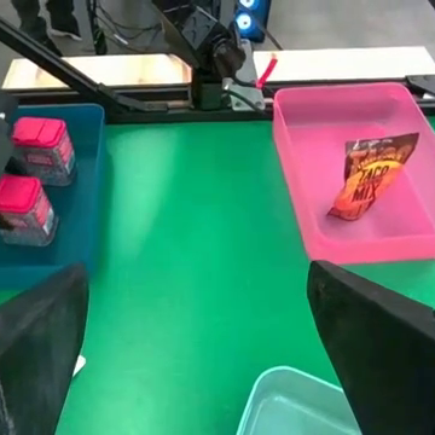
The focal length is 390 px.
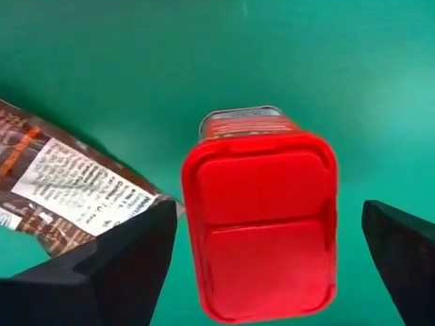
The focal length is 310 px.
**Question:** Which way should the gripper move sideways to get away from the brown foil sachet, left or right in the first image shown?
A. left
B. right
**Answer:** A. left

